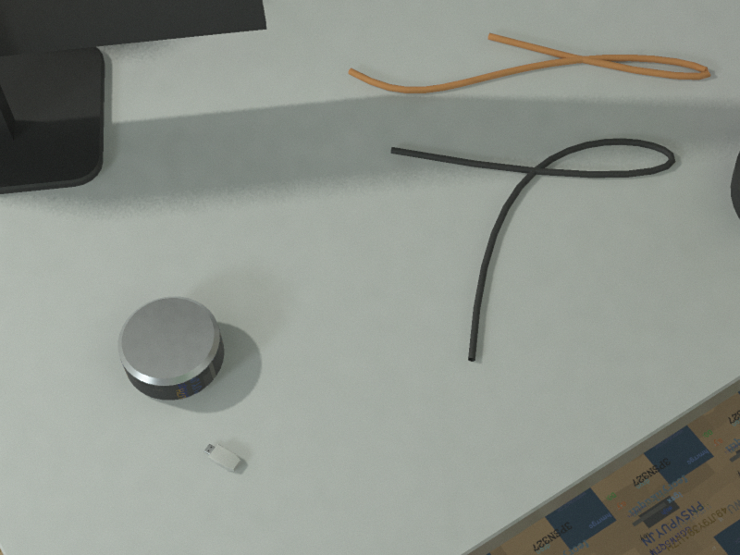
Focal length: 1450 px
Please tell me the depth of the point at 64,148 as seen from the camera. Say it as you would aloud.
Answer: one hundred thirty-four centimetres
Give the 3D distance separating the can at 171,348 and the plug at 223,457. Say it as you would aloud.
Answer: ten centimetres
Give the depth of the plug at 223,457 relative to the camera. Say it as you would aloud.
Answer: one hundred sixteen centimetres
